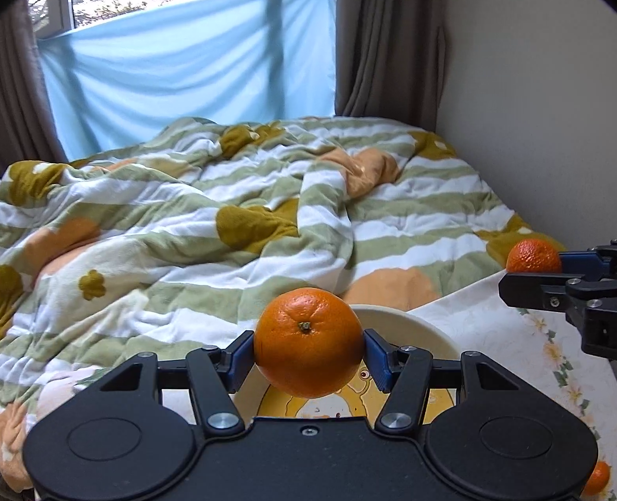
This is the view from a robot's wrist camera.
Need to know the nearer one: the floral cloth at <507, 332> or the rumpled striped quilt at <199, 214>.
=> The floral cloth is closer to the camera.
Work out how far the cream bowl at <420, 328> is from the camera's viewpoint. (Unit: metres)
=> Roughly 0.219 metres.
Where along the depth axis is point <258, 119>, counting from the camera, in metres?
=> It's about 1.231 metres away.
What's the distance to point <215, 72> from the camera position, in metres?
=> Around 1.029 metres.
Report the depth value at point <378, 469>. (Unit: metres)
=> Somewhere near 0.044 metres.
